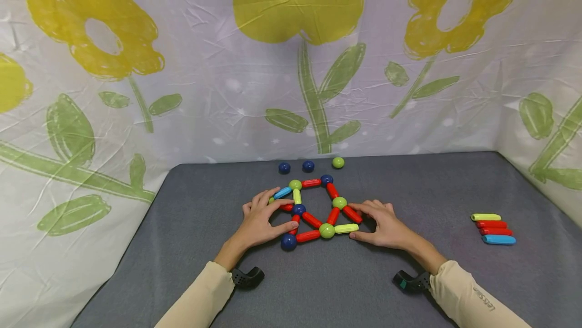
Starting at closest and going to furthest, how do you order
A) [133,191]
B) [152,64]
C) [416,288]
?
1. [416,288]
2. [152,64]
3. [133,191]

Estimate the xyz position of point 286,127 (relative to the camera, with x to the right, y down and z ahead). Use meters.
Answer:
(-0.029, -0.108, 0.579)

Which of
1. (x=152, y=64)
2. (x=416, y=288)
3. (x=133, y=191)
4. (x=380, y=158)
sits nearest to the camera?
(x=416, y=288)

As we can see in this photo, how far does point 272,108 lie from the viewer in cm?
52.0

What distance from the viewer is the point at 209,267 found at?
402 millimetres

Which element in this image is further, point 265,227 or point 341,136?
point 341,136

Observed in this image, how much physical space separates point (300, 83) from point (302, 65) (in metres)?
0.043

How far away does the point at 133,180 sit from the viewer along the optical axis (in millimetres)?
548

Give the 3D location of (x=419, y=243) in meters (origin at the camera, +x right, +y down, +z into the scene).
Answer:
(0.226, 0.161, 0.410)

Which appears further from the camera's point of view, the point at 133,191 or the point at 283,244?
the point at 133,191

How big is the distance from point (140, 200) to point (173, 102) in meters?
0.281

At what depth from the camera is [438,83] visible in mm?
500

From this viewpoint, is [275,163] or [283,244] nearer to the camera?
[283,244]

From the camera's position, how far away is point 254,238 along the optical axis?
446 millimetres

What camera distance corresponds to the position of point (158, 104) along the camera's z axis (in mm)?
518

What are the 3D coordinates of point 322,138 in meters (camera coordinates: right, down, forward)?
(0.071, -0.083, 0.636)

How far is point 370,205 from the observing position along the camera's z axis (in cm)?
49.8

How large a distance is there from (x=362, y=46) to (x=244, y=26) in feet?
0.744

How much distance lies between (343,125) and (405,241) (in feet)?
1.109

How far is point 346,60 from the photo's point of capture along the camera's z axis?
455 millimetres

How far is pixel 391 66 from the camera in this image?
1.523 ft

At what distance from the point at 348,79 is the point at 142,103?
0.473 meters

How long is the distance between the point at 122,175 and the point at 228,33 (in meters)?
0.419
